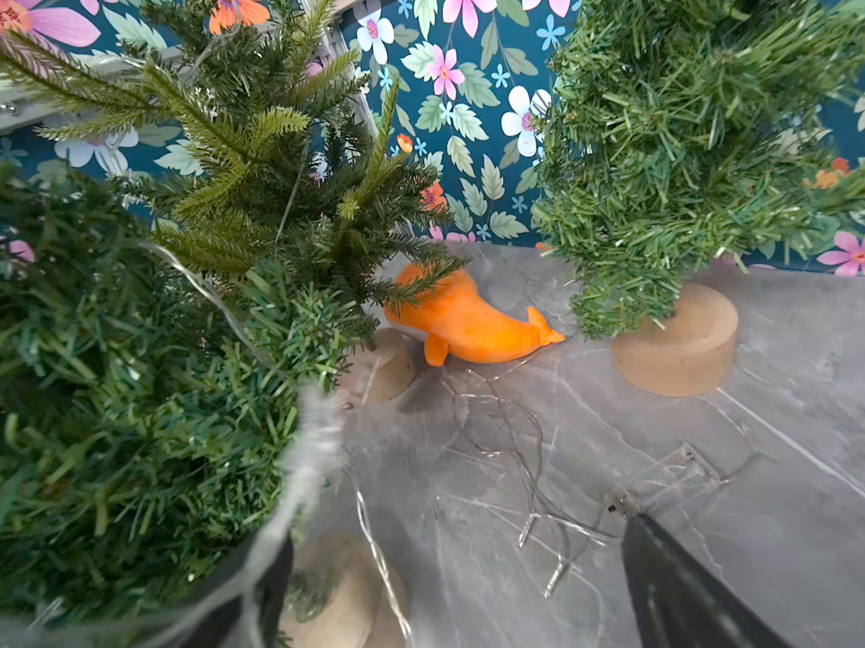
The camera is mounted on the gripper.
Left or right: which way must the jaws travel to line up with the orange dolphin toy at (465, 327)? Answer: right
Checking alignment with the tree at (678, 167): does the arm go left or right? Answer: right
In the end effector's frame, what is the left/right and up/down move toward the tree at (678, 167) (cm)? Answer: 12.9 to the right, 6.4 up
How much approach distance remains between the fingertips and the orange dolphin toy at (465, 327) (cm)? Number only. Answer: 31.9
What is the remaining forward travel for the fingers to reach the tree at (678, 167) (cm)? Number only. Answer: 16.5
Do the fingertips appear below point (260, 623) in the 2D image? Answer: no
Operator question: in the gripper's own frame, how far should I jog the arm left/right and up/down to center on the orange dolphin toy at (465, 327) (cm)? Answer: 1.8 to the right, 11.0 down
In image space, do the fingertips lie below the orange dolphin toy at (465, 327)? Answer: yes
